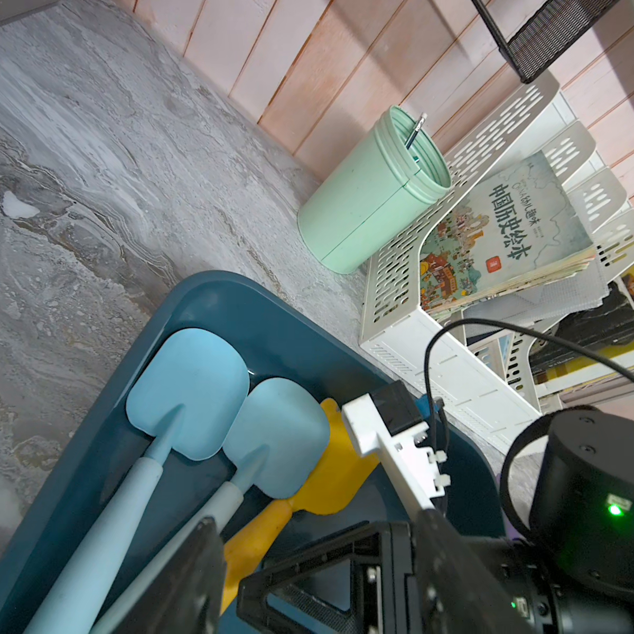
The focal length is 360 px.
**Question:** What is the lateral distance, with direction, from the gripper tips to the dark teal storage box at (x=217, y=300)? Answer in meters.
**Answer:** 0.07 left

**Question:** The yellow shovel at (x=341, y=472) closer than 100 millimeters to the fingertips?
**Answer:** no

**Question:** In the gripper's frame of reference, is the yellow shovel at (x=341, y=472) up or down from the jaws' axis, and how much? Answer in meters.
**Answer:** 0.13 down

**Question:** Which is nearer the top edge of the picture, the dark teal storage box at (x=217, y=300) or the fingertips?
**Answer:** the dark teal storage box at (x=217, y=300)

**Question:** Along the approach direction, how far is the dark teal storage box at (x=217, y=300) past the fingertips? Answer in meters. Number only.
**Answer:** 0.17

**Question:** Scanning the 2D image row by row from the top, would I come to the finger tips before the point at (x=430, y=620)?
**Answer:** yes

